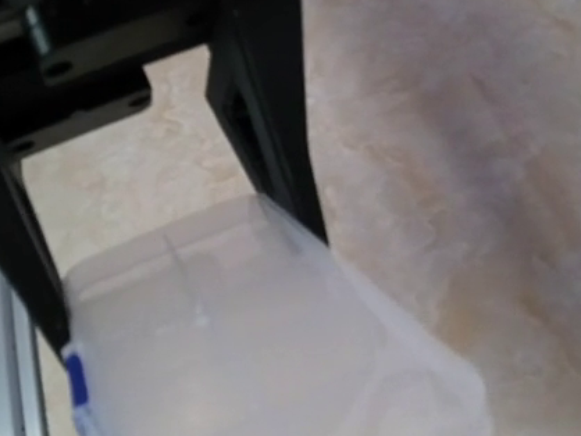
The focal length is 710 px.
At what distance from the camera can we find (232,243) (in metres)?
0.188

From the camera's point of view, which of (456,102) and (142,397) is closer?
(142,397)

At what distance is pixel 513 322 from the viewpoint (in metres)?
0.306

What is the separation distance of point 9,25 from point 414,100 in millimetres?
266

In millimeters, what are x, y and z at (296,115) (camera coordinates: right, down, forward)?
(2, -27, 189)

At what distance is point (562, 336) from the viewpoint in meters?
0.294

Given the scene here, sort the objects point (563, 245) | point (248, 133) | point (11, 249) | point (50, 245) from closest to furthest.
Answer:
point (11, 249) → point (248, 133) → point (563, 245) → point (50, 245)

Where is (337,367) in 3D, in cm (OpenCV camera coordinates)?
(0.9, 2.8, 13.3)

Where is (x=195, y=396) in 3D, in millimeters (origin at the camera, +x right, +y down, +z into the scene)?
(-19, 35, 136)

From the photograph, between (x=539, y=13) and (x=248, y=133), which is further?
(x=539, y=13)

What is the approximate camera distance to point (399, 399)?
4.79 inches

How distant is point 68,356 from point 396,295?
20.4cm

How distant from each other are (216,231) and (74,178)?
0.301m

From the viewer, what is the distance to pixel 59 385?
37.9 cm

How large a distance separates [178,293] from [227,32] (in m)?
0.071

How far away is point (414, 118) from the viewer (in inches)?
15.36

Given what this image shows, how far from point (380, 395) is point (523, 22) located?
0.336m

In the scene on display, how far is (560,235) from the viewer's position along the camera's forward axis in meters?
0.319

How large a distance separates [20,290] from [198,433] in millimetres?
70

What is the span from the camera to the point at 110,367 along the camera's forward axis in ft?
0.494

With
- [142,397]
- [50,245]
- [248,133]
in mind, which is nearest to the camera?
[142,397]

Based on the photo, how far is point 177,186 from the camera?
428 mm
